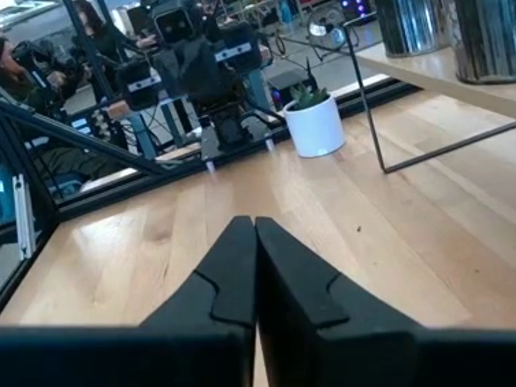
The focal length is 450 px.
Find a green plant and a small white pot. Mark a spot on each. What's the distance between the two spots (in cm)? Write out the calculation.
Green plant: pixel (305, 97), depth ≈ 66.0 cm
Small white pot: pixel (315, 122), depth ≈ 62.4 cm
Offset in the image plane ≈ 4.0 cm
Depth offset = 66.0 - 62.4 = 3.6 cm
Distance = √(offset in the image plane² + depth offset²) = √(4.0² + 3.6²) = 5.4 cm
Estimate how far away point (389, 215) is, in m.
0.441
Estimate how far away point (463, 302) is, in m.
0.310
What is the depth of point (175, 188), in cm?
74.5
